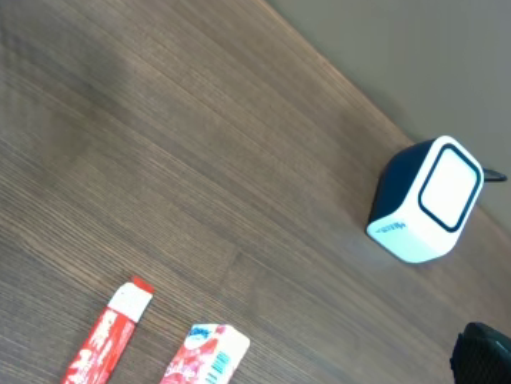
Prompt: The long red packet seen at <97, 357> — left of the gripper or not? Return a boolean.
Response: true

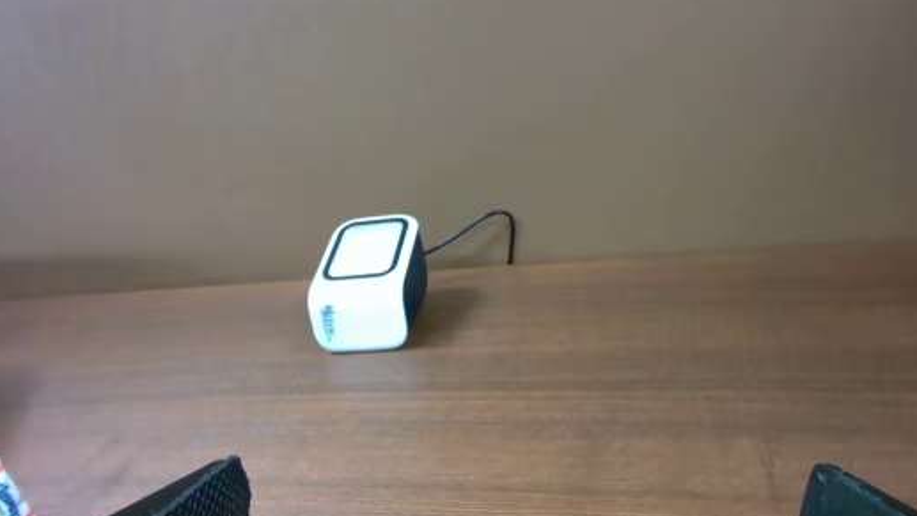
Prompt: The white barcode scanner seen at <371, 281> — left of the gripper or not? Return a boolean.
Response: true

